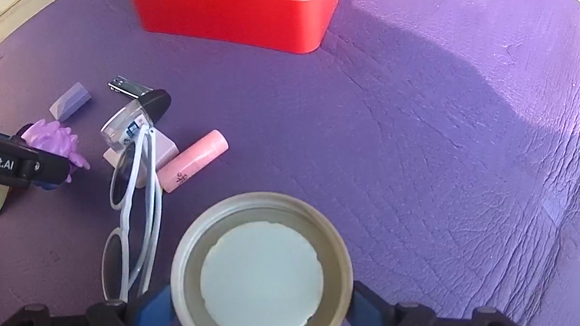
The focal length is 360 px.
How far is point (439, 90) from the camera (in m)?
0.263
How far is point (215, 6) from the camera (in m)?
0.265
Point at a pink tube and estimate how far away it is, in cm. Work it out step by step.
Pixel: (210, 146)
Edge pixels: (160, 184), (223, 136)
Apparent span = sqrt((223 - 160)^2 + (184 - 136)^2) = 79 px
Real span: about 5.3 cm
Distance = focal length * real span / apparent span = 360 * 5.3 / 79 = 24.2 cm
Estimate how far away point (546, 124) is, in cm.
24.4
